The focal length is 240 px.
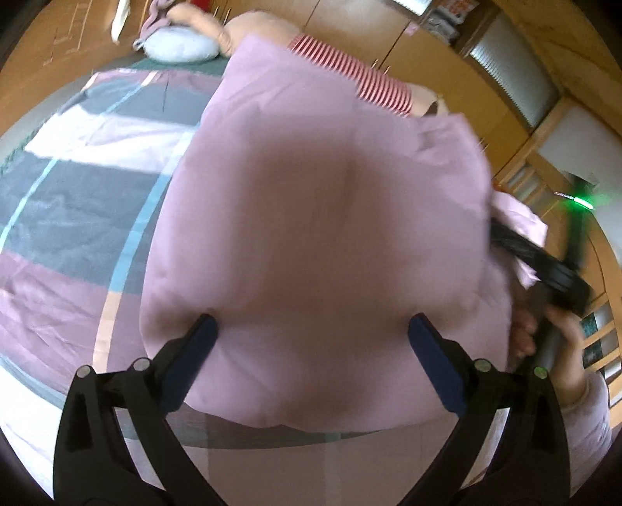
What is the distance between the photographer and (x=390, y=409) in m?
0.11

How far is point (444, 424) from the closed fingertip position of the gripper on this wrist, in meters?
0.22

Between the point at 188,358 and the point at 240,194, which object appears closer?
the point at 188,358

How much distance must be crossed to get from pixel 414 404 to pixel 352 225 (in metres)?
0.11

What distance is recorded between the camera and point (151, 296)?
0.11 metres

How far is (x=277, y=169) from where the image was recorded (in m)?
0.12

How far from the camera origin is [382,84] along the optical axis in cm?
71.4

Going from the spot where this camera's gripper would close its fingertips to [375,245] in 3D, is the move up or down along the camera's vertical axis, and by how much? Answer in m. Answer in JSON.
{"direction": "up", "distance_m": 0.036}

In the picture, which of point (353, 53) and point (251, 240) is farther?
point (353, 53)

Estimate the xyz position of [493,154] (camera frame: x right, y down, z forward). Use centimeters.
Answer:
(113.6, -58.6, 108.4)

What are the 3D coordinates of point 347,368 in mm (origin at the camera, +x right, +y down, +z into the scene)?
(18, 61, 110)

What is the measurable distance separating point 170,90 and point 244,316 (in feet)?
1.69

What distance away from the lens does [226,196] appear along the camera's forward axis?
0.11 meters

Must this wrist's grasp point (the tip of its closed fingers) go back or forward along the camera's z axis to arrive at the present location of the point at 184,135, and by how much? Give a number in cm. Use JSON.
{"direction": "forward", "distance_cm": 16.7}

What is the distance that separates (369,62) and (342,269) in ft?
3.66

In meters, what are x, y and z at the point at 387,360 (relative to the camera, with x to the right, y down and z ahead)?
(0.041, 0.060, 0.114)

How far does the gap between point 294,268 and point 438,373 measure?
81 mm

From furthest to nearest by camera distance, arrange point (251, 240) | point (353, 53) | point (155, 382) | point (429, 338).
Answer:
point (353, 53), point (251, 240), point (429, 338), point (155, 382)

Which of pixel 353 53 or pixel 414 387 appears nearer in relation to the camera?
pixel 414 387

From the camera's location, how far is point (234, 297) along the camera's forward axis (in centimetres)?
10.8

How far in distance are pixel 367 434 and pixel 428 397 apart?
78 mm

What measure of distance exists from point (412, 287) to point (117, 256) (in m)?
0.24

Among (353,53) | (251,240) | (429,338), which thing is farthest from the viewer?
(353,53)

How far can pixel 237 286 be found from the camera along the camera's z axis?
10.8cm

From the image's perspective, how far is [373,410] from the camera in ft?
0.36

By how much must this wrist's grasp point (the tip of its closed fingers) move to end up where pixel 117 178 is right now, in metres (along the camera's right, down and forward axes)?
(-0.236, -0.120, 0.080)

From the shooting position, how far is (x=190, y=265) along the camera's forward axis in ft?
0.35
